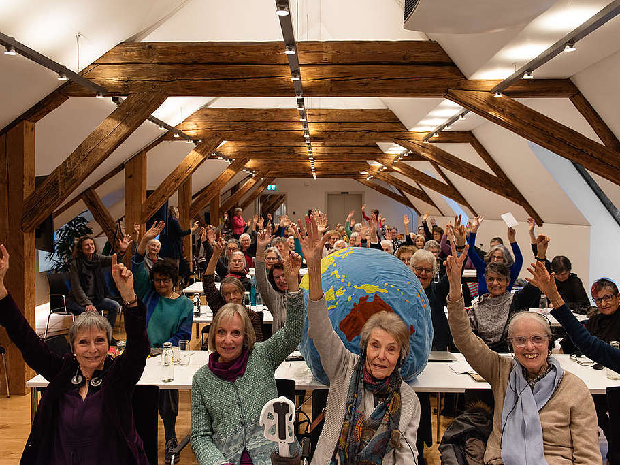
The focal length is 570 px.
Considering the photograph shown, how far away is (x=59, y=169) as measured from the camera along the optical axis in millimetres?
6106

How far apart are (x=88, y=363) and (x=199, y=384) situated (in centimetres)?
56

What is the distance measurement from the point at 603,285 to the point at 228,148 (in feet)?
35.3

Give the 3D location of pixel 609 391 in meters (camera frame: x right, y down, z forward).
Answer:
(1.61, 0.86, 3.04)

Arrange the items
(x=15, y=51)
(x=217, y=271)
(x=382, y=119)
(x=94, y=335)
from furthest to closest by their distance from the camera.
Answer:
1. (x=382, y=119)
2. (x=217, y=271)
3. (x=15, y=51)
4. (x=94, y=335)

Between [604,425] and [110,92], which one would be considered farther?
[110,92]

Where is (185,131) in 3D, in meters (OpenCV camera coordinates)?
(-2.30, -1.86, 10.48)

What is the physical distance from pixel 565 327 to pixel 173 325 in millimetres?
2943

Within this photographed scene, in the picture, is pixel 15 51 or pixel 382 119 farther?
pixel 382 119

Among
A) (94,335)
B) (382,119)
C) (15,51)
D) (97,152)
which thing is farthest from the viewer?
(382,119)

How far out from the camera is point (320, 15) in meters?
8.02

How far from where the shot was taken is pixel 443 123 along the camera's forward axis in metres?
9.70

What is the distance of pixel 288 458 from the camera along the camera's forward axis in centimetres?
211

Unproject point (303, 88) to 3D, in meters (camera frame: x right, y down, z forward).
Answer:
(-0.08, -1.66, 6.57)

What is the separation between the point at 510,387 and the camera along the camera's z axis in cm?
283

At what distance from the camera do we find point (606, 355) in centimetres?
306

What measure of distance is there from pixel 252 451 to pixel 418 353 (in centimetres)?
109

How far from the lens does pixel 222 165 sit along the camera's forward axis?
16.1 metres

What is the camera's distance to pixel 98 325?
109 inches

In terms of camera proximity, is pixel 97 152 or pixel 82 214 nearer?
pixel 97 152

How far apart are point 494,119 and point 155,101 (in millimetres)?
3921

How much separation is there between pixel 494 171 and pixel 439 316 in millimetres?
6958

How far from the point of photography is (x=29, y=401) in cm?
556
